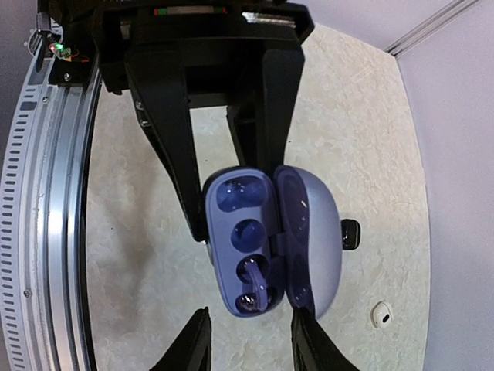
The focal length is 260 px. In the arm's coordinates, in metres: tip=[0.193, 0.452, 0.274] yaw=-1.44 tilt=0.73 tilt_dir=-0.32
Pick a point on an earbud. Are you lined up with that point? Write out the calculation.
Earbud: pixel (258, 288)
Spot straight below the gripper: (246, 317)
Gap right in the image ≈ 0.002 m
Gap up in the image ≈ 0.013 m
Image right, in the arm's axes = (cos(yaw), sin(yaw)) = (cos(-1.44), sin(-1.44)) = (0.130, -0.991)
Image up, in the arm's axes = (-sin(yaw), cos(yaw)) = (0.991, 0.130)
Move = gap right * image right + gap up * image up = 0.002 * (0.130, -0.991) + 0.013 * (0.991, 0.130) = (0.013, 0.000) m
New position = tip + move = (0.193, 0.452) + (0.013, 0.000) = (0.206, 0.452) m
Length of the move = sqrt(0.013^2 + 0.000^2) = 0.013 m
Lined up (within 0.02 m)? 0.013 < 0.02, so yes
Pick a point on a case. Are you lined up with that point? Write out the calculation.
Case: pixel (240, 233)
Spot straight below the gripper: (246, 317)
Gap right in the image ≈ -0.004 m
Gap up in the image ≈ 0.035 m
Image right, in the arm's axes = (cos(yaw), sin(yaw)) = (cos(-1.44), sin(-1.44)) = (0.130, -0.991)
Image up, in the arm's axes = (-sin(yaw), cos(yaw)) = (0.991, 0.130)
Move = gap right * image right + gap up * image up = -0.004 * (0.130, -0.991) + 0.035 * (0.991, 0.130) = (0.034, 0.009) m
New position = tip + move = (0.193, 0.452) + (0.034, 0.009) = (0.227, 0.461) m
Length of the move = sqrt(0.034^2 + 0.009^2) = 0.035 m
Lined up (within 0.02 m)? 0.035 >= 0.02, so no
